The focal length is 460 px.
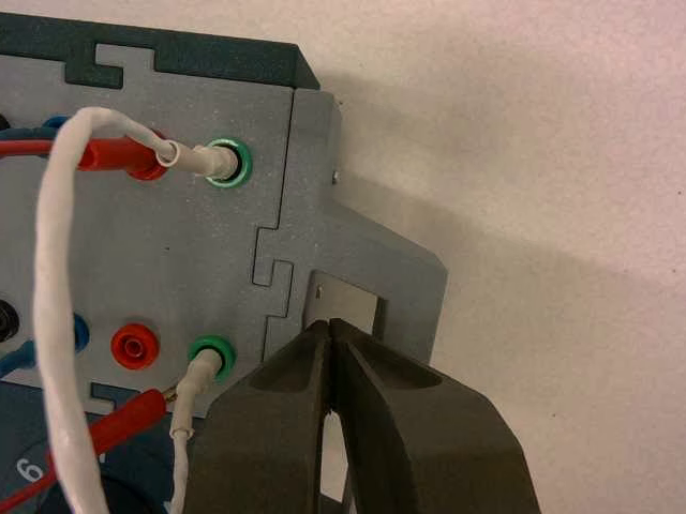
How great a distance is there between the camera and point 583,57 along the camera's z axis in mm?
151

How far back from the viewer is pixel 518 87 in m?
0.153

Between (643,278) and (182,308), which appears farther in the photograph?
(643,278)

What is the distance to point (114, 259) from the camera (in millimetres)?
119

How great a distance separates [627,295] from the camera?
16.4cm

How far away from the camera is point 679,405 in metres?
0.171

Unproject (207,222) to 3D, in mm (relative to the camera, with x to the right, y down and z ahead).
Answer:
(-35, -9, 115)

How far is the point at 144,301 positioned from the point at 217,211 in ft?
0.111

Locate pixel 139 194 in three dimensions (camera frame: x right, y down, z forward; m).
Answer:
(-0.053, -0.016, 0.114)

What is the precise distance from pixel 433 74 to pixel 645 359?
4.85 inches

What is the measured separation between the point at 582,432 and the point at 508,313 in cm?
5.4

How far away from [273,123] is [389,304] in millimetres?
54

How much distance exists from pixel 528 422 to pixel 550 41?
0.132 metres

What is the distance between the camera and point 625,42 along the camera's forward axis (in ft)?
0.495

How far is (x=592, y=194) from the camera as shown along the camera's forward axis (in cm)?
15.8

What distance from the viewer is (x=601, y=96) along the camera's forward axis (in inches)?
6.01

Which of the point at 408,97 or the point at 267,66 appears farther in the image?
the point at 408,97

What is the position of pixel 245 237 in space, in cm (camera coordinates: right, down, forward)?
(-2.5, -0.5, 11.6)

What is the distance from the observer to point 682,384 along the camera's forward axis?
0.170 m

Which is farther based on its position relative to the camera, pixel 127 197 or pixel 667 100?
pixel 667 100

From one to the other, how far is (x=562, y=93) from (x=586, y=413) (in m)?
0.113
